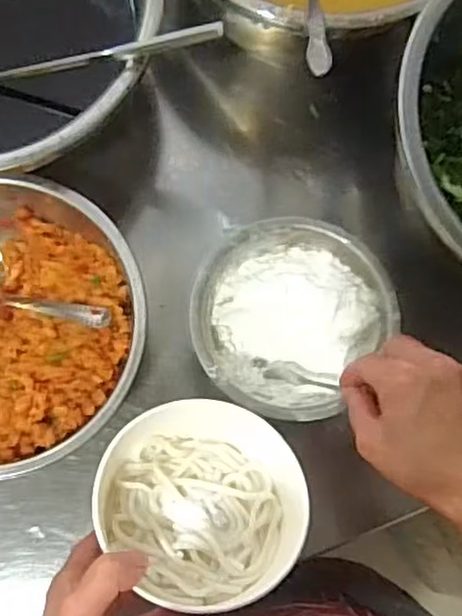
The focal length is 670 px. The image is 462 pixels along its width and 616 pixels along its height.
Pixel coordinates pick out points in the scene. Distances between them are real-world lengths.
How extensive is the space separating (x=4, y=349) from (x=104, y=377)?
81 millimetres

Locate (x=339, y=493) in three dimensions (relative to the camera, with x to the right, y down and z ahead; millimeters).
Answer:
(89, 157, 559)

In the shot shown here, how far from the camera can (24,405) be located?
447 millimetres

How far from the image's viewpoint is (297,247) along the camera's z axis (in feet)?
1.75

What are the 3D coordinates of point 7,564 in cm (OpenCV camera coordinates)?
(-17.6, 20.3, 49.2)

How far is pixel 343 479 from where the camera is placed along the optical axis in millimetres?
556

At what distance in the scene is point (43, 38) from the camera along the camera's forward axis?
2.774ft

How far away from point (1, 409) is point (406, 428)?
0.869 feet

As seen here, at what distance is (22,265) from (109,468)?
0.634 feet

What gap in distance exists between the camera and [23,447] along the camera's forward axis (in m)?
0.45

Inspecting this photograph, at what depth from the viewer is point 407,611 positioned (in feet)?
1.81

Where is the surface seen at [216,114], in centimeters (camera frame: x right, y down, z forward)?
(-1.8, -19.4, 70.9)

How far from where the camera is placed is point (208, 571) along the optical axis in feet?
1.32

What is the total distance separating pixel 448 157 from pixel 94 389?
316 millimetres

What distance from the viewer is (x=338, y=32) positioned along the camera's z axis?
0.50 metres

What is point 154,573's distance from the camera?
0.40 metres
